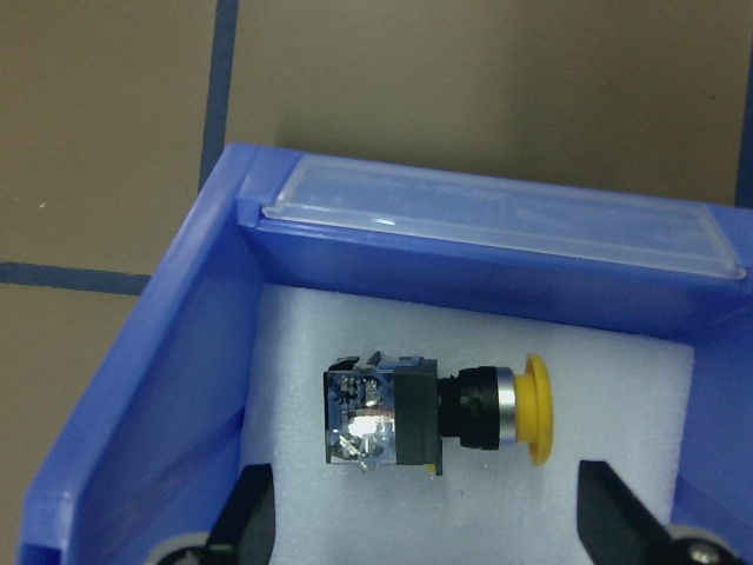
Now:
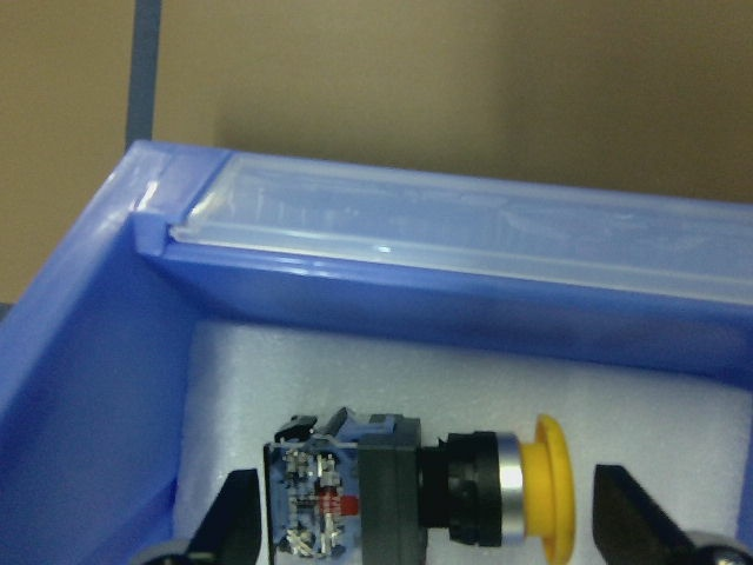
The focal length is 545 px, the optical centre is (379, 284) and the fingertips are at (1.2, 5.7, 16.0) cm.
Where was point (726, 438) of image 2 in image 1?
[673, 381]
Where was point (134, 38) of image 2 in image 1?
[212, 60]
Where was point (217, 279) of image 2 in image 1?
[290, 248]
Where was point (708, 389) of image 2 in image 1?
[660, 343]
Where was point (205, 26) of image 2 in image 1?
[269, 53]
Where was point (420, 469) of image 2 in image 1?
[439, 391]
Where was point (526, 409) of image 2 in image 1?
[519, 354]
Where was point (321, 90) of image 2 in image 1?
[362, 105]
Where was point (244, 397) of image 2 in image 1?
[301, 342]
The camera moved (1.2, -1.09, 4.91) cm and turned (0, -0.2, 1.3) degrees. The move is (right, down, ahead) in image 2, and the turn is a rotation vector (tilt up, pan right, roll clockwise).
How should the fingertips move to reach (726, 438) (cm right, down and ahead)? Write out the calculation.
In image 1: (673, 381)
Lens distortion: small
Without the rotation = (673, 381) rotated by (0, 0.2, -1.3) degrees = (678, 374)
Disparity in y = 374 - 438 = -64 px
Pixels from centre = 374 - 284 = 90 px
Depth = (focal length * move down - pixels from centre * move ahead) / disparity = (545 * (-1.09) - 90 * 4.91) / (-64) = (-594.05 - 441.9) / (-64) = -1035.95 / (-64) = 16.2 cm
Right of the camera = (x - centre x) * depth / focal length = (726 - 379) * 16.2 / 545 = 10.3 cm
Down from the camera = (y - centre y) * depth / focal length = (438 - 284) * 16.2 / 545 = 4.6 cm
From the fingertips = (right, down, depth) - fingertips = (10.3, 4.6, 16.2) - (1.2, 5.7, 16.0) = (9.1, -1.1, 0.2) cm
Between the fingers? no
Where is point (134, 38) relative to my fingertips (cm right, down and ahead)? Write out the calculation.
In image 1: (212, 60)
Lens distortion: small
Without the rotation = (212, 60) rotated by (0, 0.2, -1.3) degrees = (209, 64)
Disparity in x = 209 - 134 = 75 px
Pixels from centre = 209 - 379 = -170 px
Depth = (focal length * move right - pixels from centre * move ahead) / disparity = (545 * 1.2 - (-170) * 4.91) / 75 = (654 - (-834.7)) / 75 = 1488.7 / 75 = 19.8 cm
Right of the camera = (x - centre x) * depth / focal length = (134 - 379) * 19.8 / 545 = -8.9 cm
Down from the camera = (y - centre y) * depth / focal length = (38 - 284) * 19.8 / 545 = -8.9 cm
From the fingertips = (right, down, depth) - fingertips = (-8.9, -8.9, 19.8) - (1.2, 5.7, 16.0) = (-10.1, -14.6, 3.8) cm
Between the fingers? no
